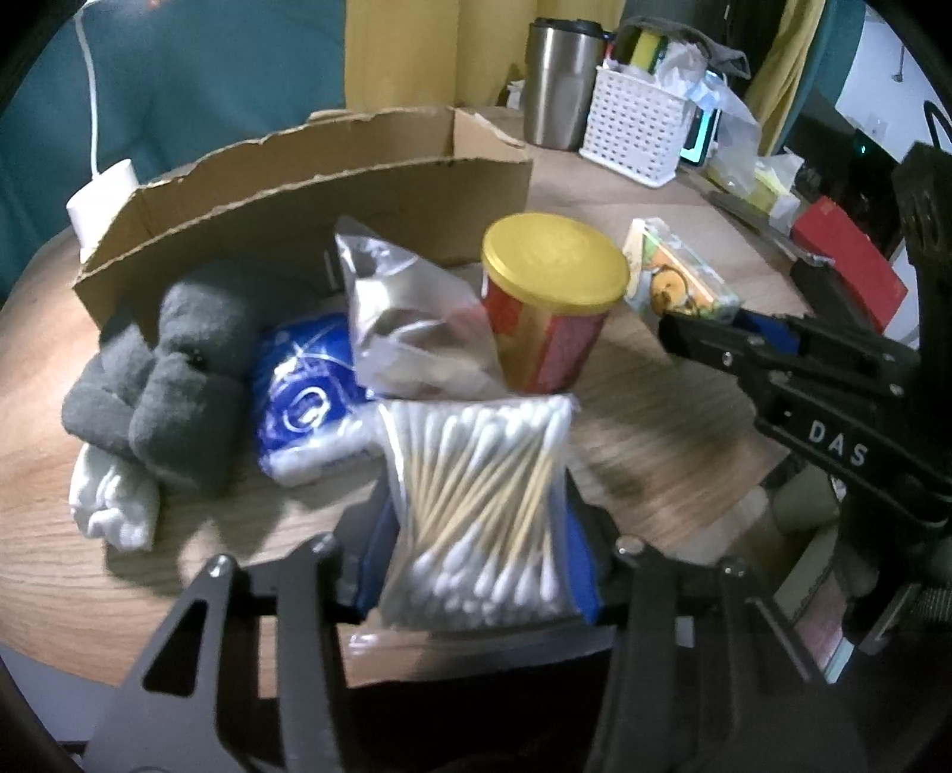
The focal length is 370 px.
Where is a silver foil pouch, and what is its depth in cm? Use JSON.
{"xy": [411, 321], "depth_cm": 12.1}
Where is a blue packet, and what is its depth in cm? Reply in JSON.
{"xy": [304, 393], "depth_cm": 13.3}
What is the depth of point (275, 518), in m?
0.12
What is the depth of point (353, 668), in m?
0.09
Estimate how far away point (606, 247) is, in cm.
13.3
